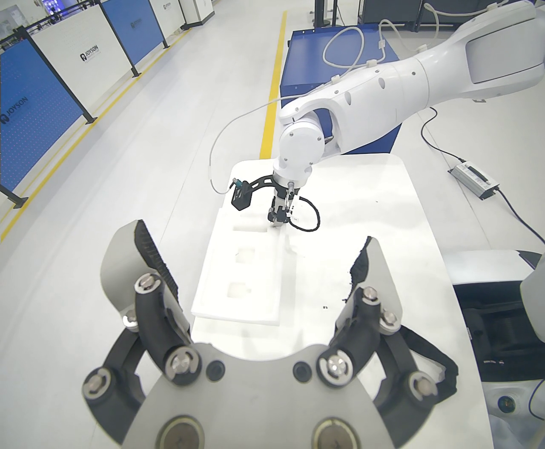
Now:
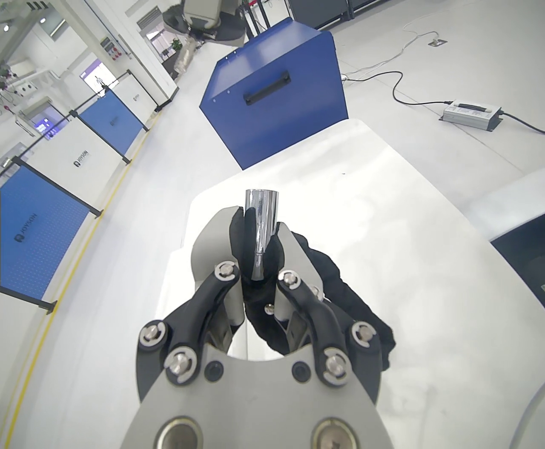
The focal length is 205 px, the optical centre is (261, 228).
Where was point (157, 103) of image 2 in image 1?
[186, 21]
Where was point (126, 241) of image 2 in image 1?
[120, 163]
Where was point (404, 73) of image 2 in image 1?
[438, 113]
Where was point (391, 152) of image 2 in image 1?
[416, 201]
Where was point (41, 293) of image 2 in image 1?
[14, 185]
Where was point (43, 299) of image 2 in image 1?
[14, 192]
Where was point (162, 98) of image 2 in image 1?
[193, 17]
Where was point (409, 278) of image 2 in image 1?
[399, 294]
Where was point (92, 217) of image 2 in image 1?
[83, 121]
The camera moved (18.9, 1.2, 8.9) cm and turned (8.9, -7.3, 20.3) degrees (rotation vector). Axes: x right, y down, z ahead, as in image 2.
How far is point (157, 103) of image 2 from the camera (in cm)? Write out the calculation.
In image 1: (186, 21)
Lens distortion: too large to triangulate
Estimated depth ≈ 555.8 cm
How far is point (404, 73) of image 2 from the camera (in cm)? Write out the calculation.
In image 1: (438, 113)
Lens distortion: too large to triangulate
Estimated depth ≈ 159.8 cm
